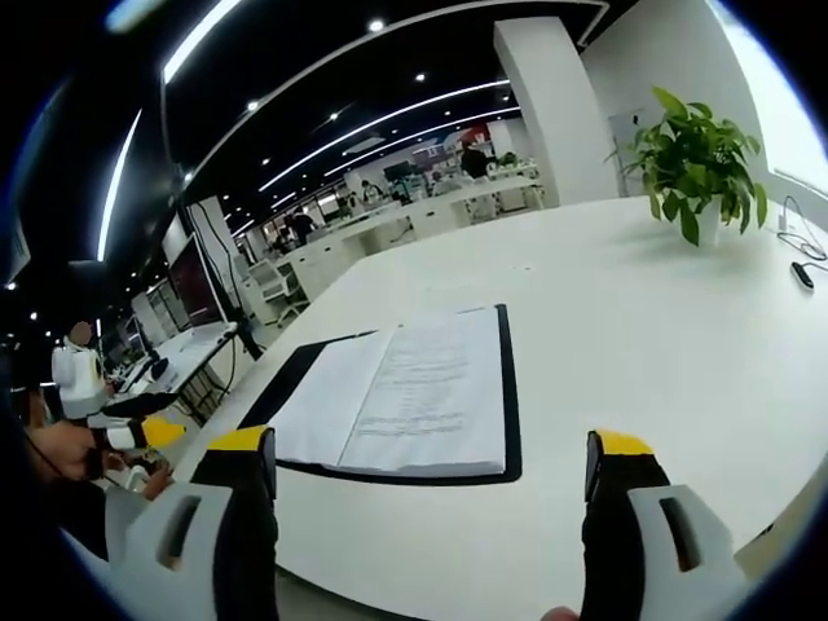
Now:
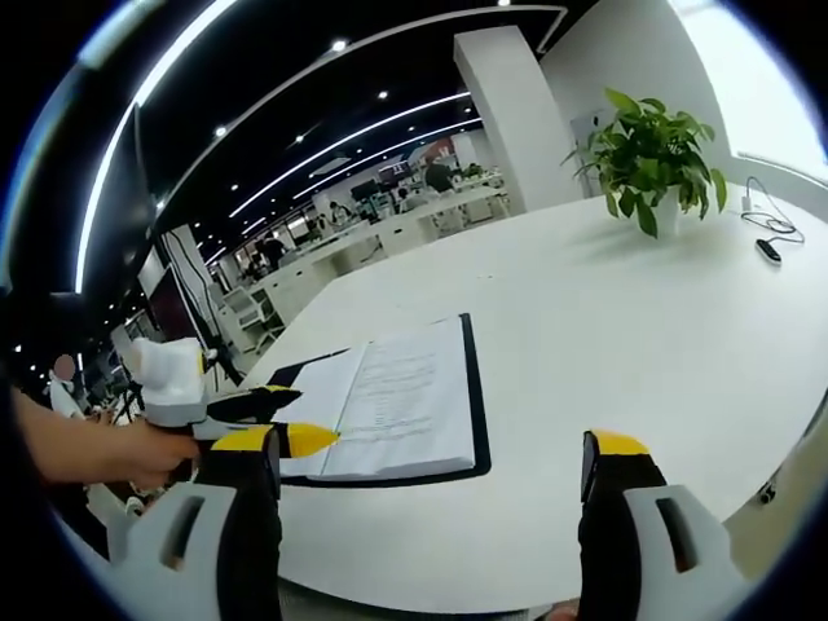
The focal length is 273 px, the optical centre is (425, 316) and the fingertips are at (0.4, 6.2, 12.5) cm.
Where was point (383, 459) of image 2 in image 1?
[406, 456]
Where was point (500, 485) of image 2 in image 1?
[529, 494]
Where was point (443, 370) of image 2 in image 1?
[476, 363]
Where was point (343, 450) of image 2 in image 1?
[363, 442]
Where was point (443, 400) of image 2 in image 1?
[474, 397]
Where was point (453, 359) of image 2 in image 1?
[487, 352]
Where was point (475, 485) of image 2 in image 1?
[505, 492]
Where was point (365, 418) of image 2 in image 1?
[389, 408]
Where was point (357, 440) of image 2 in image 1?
[379, 432]
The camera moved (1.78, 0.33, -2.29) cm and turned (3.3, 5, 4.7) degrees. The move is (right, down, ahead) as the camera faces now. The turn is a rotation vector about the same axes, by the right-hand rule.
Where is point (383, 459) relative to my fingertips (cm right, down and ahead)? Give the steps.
Match in image 1: (406, 456)
Lens distortion: too large to triangulate
Depth by eye ~ 26.8 cm
Right of the camera ~ -4.6 cm
Down from the camera ~ 15.8 cm
Offset = (right, down, depth) - fingertips = (-4.6, 15.8, 26.8) - (0.4, 6.2, 12.5) = (-5.0, 9.6, 14.3) cm
Would closing now pinch that exact spot? no
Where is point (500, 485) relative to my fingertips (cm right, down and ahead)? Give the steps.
Match in image 1: (529, 494)
Lens distortion: too large to triangulate
Depth by eye ~ 20.9 cm
Right of the camera ~ 6.9 cm
Down from the camera ~ 15.6 cm
Offset = (right, down, depth) - fingertips = (6.9, 15.6, 20.9) - (0.4, 6.2, 12.5) = (6.5, 9.4, 8.4) cm
Would closing now pinch that exact spot? no
